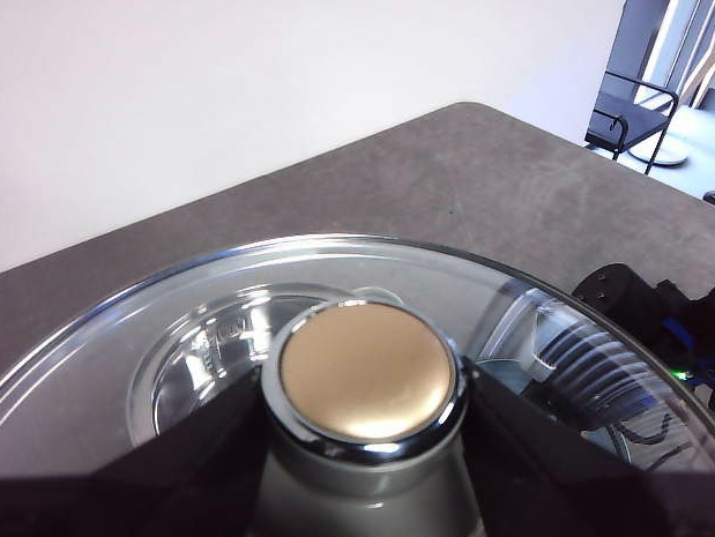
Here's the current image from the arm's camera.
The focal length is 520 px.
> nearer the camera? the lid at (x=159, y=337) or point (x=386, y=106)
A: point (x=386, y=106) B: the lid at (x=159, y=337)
B: the lid at (x=159, y=337)
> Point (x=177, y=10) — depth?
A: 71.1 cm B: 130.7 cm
A: 71.1 cm
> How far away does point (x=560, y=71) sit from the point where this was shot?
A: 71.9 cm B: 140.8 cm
B: 140.8 cm
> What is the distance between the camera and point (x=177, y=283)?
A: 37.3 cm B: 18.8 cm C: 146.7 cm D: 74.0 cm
B: 18.8 cm
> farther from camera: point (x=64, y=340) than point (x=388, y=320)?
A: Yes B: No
A: Yes
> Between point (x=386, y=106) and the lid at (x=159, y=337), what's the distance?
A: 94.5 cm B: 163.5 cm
A: 94.5 cm
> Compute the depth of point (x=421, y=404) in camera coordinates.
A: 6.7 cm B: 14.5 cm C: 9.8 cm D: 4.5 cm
C: 9.8 cm
